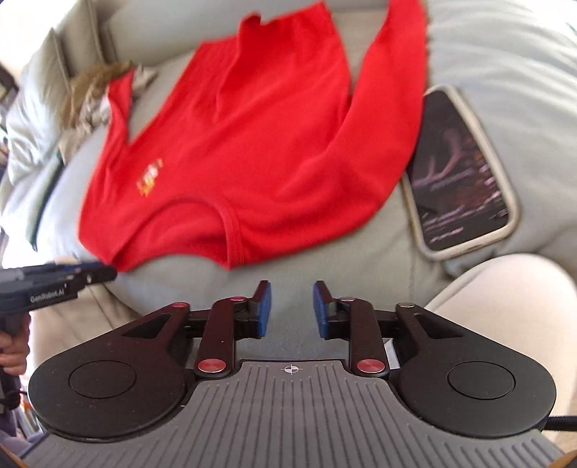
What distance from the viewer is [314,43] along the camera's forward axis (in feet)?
1.200

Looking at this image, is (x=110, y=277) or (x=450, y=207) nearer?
(x=450, y=207)

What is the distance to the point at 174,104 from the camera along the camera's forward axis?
1.370ft

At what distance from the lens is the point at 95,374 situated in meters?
0.043

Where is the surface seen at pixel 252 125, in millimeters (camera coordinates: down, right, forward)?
(-119, -48, 291)

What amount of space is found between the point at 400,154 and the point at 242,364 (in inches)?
8.03

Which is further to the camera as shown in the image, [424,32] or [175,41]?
[175,41]

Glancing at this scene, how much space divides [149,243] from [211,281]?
0.096 m

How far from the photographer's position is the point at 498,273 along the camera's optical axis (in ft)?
0.463

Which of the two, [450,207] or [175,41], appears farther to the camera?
[175,41]

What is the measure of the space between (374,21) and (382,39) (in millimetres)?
150

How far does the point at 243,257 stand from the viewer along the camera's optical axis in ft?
0.669

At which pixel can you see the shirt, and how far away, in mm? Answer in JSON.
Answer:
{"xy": [252, 143], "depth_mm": 272}

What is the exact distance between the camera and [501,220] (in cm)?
14.4

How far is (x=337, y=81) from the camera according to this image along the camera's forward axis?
286 mm

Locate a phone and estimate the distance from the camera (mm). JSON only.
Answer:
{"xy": [461, 169], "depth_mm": 177}

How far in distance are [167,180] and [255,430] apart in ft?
1.003

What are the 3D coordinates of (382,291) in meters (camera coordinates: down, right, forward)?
(0.045, 0.064, 0.184)

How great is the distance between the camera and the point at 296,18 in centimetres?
38.7
